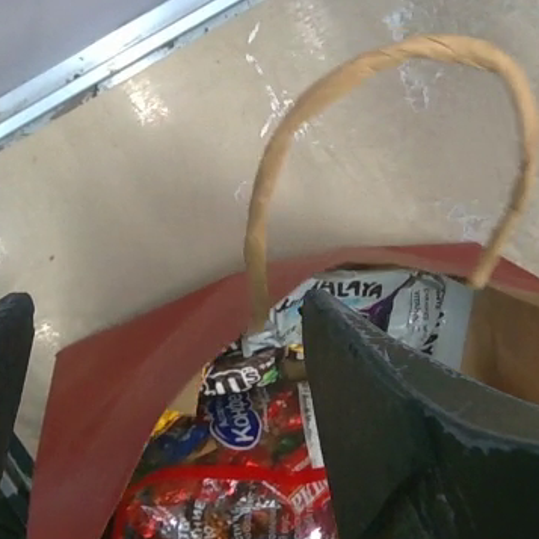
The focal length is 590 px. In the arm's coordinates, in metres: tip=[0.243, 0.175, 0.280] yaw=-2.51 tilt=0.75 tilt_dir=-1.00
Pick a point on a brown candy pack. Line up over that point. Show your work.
Brown candy pack: at (239, 379)
Spot straight below the gripper: (159, 206)
Offset right in the picture ≈ 0.051 m
Offset up in the picture ≈ -0.108 m
Picture right, in the arm's axes = (cos(yaw), sin(yaw)) = (cos(-2.51), sin(-2.51)) = (-0.807, -0.590)
Picture up, in the arm's axes = (-sin(yaw), cos(yaw)) = (0.590, -0.807)
Move = offset right × picture right + offset up × picture up = 0.051 × (-0.807, -0.590) + (-0.108) × (0.590, -0.807) = (-0.105, 0.057) m
Goal = tip + move = (0.243, 0.175) + (-0.105, 0.057) = (0.138, 0.232) m
Distance to move = √((-0.105)² + 0.057²) = 0.119 m
Lined up already (within 0.02 m)? 0.119 ≥ 0.02, so no
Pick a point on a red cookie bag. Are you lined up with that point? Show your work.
Red cookie bag: at (222, 518)
Spot straight below the gripper: (159, 206)
Offset right in the picture ≈ 0.036 m
Offset up in the picture ≈ -0.173 m
Picture right, in the arm's axes = (cos(yaw), sin(yaw)) = (cos(-2.51), sin(-2.51)) = (-0.807, -0.590)
Picture up, in the arm's axes = (-sin(yaw), cos(yaw)) = (0.590, -0.807)
Move = offset right × picture right + offset up × picture up = 0.036 × (-0.807, -0.590) + (-0.173) × (0.590, -0.807) = (-0.131, 0.118) m
Goal = tip + move = (0.243, 0.175) + (-0.131, 0.118) = (0.112, 0.293) m
Distance to move = √((-0.131)² + 0.118²) = 0.176 m
Lined up (within 0.02 m)? 0.176 ≥ 0.02, so no
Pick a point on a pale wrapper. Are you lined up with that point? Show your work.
Pale wrapper: at (397, 307)
Spot straight below the gripper: (159, 206)
Offset right in the picture ≈ 0.158 m
Offset up in the picture ≈ -0.064 m
Picture right, in the arm's axes = (cos(yaw), sin(yaw)) = (cos(-2.51), sin(-2.51)) = (-0.807, -0.590)
Picture up, in the arm's axes = (-sin(yaw), cos(yaw)) = (0.590, -0.807)
Move = offset right × picture right + offset up × picture up = 0.158 × (-0.807, -0.590) + (-0.064) × (0.590, -0.807) = (-0.165, -0.042) m
Goal = tip + move = (0.243, 0.175) + (-0.165, -0.042) = (0.078, 0.133) m
Distance to move = √((-0.165)² + (-0.042)²) = 0.170 m
Lined up (within 0.02 m)? 0.170 ≥ 0.02, so no
